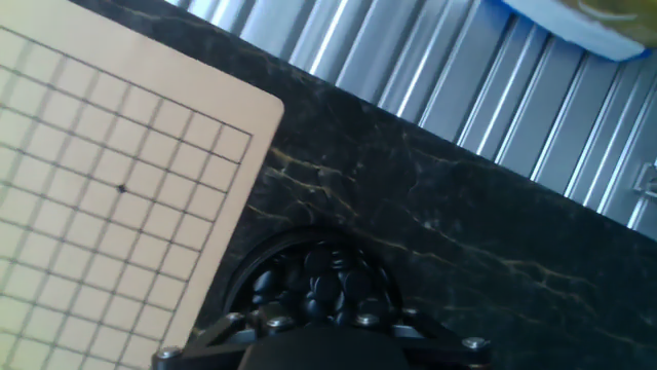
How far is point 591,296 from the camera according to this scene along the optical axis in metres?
0.43

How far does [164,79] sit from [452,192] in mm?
242

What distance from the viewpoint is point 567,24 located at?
36.6cm

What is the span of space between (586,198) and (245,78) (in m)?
0.32

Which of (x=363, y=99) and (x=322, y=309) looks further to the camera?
(x=363, y=99)

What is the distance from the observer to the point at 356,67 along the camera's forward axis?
1.193ft

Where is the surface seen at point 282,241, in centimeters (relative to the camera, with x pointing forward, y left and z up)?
(31.6, 3.3, -4.1)

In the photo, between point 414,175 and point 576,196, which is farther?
point 576,196

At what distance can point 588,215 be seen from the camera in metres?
0.42

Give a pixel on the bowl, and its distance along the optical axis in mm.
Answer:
(315, 286), 324 mm

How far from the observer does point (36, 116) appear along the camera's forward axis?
0.31 m

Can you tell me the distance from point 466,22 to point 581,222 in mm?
208

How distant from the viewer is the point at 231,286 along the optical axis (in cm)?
31.2

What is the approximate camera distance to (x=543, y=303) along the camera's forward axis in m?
0.42

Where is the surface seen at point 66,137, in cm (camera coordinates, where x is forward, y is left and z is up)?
(31.6, 18.0, 2.9)

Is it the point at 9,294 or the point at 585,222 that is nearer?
the point at 9,294

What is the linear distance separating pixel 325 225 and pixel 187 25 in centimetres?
17.9

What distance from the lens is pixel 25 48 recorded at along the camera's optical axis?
12.08 inches
